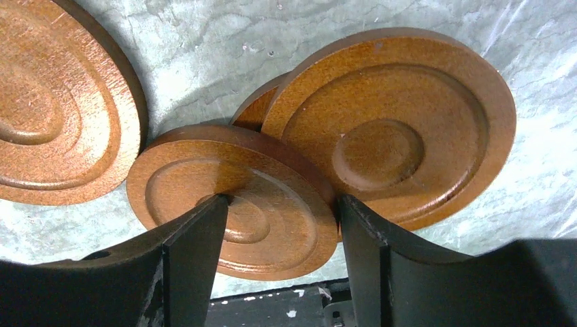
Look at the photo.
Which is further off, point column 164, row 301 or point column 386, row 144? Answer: point column 386, row 144
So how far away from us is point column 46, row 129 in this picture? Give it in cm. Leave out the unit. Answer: 13.4
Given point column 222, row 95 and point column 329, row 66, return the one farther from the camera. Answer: point column 222, row 95
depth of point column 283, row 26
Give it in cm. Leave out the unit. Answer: 12.3
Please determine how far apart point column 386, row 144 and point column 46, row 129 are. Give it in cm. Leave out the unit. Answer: 15.7
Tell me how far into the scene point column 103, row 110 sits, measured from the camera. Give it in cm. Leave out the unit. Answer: 12.8
